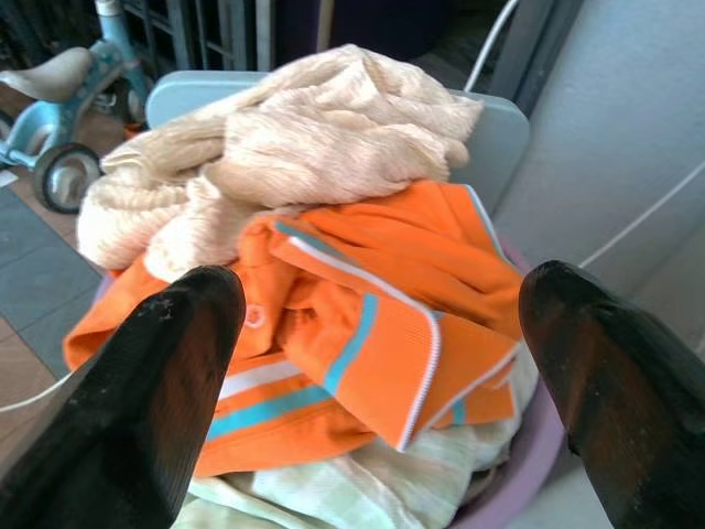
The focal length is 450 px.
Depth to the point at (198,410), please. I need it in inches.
3.1
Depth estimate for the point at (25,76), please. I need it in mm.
991
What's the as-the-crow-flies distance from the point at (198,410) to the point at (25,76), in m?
1.244
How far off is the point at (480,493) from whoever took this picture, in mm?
264
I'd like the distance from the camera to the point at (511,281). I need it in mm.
285
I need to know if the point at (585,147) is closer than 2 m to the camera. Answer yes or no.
Yes
